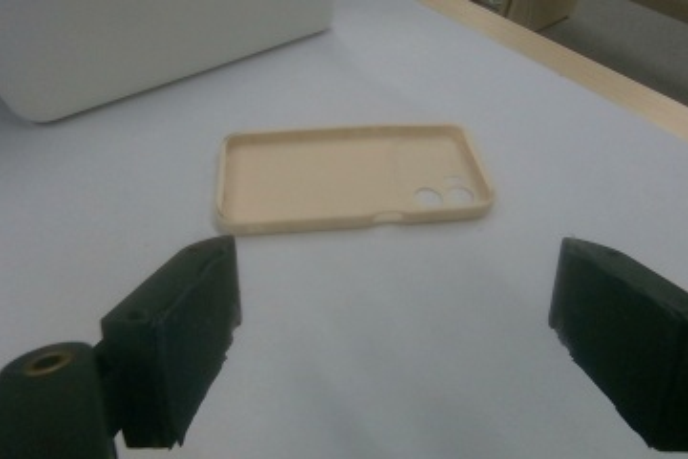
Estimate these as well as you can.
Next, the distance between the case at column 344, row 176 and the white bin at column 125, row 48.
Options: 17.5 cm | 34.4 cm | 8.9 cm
17.5 cm

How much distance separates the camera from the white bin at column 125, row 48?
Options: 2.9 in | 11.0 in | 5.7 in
11.0 in

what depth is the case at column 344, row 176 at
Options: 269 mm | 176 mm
269 mm

